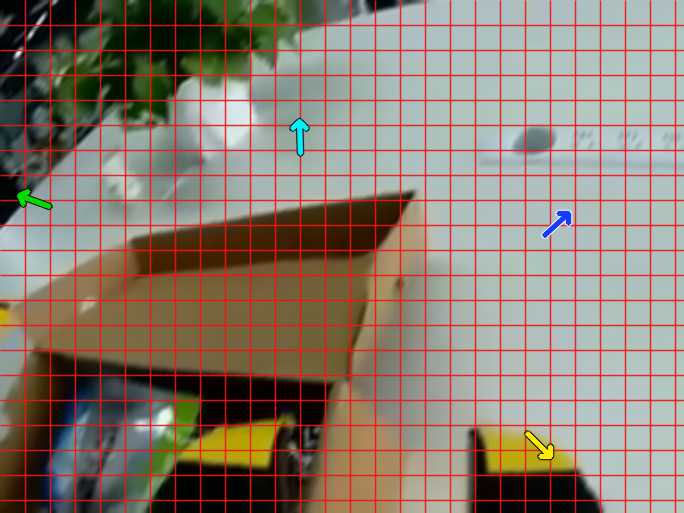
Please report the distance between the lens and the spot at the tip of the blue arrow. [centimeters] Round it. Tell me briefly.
About 28 centimeters.
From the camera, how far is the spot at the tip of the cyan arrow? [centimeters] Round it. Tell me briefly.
58 centimeters or so.
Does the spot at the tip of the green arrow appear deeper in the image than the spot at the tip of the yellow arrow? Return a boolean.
True
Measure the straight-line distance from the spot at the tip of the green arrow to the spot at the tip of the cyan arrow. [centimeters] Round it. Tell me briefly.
Best guess: 243 centimeters.
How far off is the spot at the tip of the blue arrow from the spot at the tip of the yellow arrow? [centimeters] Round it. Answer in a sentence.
The distance is about 24 centimeters.
